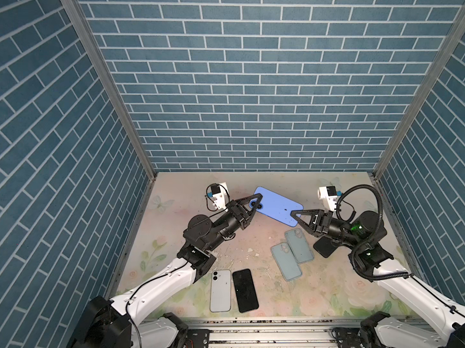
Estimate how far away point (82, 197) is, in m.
0.770
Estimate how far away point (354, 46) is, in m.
0.810
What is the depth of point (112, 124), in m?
0.946
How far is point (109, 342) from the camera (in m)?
0.397
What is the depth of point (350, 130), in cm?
107.1
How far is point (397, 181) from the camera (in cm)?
111.5
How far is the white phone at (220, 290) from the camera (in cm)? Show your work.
Edges: (209, 290), (232, 290)
Actual size ≈ 8.6 cm
Size in the image = 232 - 209 = 23 px
Focal length ≈ 240 px
Distance from the camera = focal length × actual size / size in the image = 240 × 8.6 / 23 = 89.7 cm
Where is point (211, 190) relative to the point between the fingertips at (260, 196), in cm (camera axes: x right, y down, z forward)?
-13.9, -1.7, -0.8
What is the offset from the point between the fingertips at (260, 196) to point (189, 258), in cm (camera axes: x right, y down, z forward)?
-17.9, 15.4, -9.7
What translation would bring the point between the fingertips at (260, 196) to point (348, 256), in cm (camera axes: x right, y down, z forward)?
22.5, 15.5, -7.1
